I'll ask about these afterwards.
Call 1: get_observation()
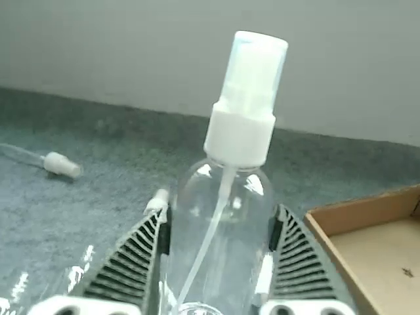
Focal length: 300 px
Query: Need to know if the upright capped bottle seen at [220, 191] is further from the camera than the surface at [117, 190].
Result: no
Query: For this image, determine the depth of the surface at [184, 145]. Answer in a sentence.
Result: Relative to the camera, the surface at [184, 145] sits at a depth of 43.1 cm.
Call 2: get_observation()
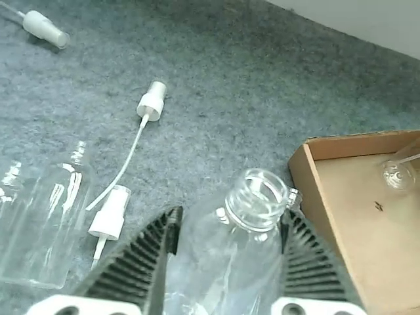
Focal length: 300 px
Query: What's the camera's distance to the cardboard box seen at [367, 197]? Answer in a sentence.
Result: The cardboard box seen at [367, 197] is at a depth of 29.6 cm.
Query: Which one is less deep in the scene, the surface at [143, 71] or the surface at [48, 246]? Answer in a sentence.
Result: Of the surface at [143, 71] and the surface at [48, 246], the one in front from the camera's view is the surface at [48, 246].
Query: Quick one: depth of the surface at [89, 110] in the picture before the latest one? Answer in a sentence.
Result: The surface at [89, 110] in the picture before the latest one is at a depth of 50.5 cm.
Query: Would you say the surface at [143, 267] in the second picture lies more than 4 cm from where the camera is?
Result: yes
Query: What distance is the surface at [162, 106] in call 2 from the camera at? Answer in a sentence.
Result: The depth of the surface at [162, 106] in call 2 is 28.8 cm.
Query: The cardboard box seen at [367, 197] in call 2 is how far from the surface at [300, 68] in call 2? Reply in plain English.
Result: Straight-line distance, the surface at [300, 68] in call 2 to the cardboard box seen at [367, 197] in call 2: 17.1 cm.
